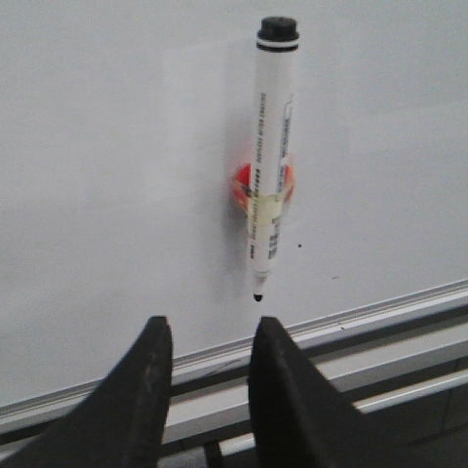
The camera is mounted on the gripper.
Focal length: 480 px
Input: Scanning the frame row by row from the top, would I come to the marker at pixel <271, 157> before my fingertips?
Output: Yes.
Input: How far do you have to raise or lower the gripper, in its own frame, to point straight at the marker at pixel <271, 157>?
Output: Move the gripper 25 millimeters up.
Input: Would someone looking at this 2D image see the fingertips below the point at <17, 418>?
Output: No.
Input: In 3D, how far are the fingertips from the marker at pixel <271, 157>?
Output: My estimate: 99 millimeters.
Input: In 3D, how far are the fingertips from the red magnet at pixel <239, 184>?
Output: My estimate: 111 millimeters.
